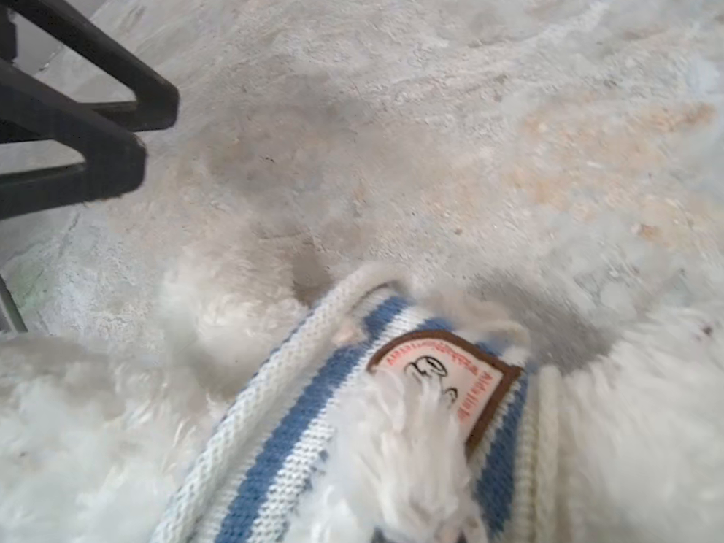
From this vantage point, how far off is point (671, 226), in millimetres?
Approx. 204 mm.
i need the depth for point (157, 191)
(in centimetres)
Approx. 36.8 cm.
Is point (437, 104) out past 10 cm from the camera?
Yes.
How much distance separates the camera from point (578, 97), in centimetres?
Approx. 24.8 cm.
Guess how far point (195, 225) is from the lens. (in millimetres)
Approx. 335 mm.
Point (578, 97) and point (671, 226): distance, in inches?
Approx. 3.3 in.
